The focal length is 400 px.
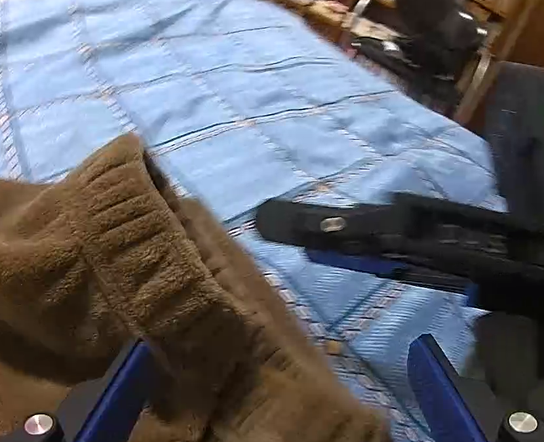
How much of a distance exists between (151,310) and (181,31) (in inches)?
23.64

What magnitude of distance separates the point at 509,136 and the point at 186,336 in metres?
0.173

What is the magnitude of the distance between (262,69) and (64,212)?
1.658ft

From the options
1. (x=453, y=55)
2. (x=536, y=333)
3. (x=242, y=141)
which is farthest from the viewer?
(x=453, y=55)

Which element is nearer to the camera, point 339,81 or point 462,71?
point 339,81

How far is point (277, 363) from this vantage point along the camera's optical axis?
0.512ft

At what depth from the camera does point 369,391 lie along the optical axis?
243 mm

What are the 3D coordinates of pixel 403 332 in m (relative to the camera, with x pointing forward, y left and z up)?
(0.287, -0.100, -0.085)

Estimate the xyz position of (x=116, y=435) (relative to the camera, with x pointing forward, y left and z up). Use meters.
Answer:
(0.083, 0.038, -0.052)

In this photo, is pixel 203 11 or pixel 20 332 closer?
pixel 20 332

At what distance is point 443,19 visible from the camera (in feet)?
4.901

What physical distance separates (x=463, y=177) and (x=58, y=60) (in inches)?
22.45

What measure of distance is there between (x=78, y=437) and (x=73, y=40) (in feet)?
1.931

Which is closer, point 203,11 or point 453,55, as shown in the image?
point 203,11

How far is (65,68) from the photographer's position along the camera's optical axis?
45.3cm

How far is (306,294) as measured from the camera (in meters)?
0.291

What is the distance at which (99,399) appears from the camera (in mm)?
82

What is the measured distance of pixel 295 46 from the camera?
699 millimetres

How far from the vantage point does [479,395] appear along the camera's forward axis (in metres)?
0.081

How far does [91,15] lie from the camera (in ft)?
1.822

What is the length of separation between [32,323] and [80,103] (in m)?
0.342

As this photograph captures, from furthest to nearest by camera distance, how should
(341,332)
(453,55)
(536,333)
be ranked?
(453,55) → (341,332) → (536,333)

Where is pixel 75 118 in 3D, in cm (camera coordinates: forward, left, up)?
(38.8, 21.2, 11.1)
